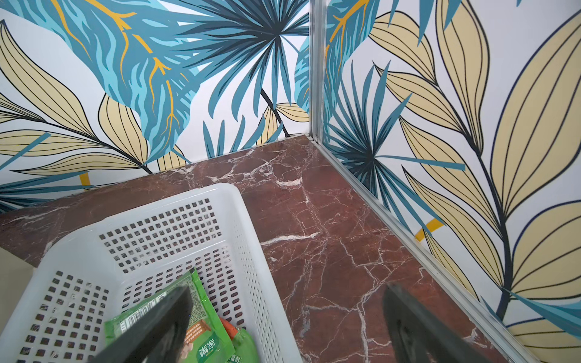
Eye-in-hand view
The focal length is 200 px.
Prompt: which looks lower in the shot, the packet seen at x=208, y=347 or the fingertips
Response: In the shot, the packet seen at x=208, y=347 appears lower than the fingertips.

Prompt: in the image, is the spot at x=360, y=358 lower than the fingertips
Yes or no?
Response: Yes.

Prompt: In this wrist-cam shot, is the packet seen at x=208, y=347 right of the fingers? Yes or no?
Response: No

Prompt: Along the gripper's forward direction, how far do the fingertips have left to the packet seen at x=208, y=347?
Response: About 7.7 cm, forward only.

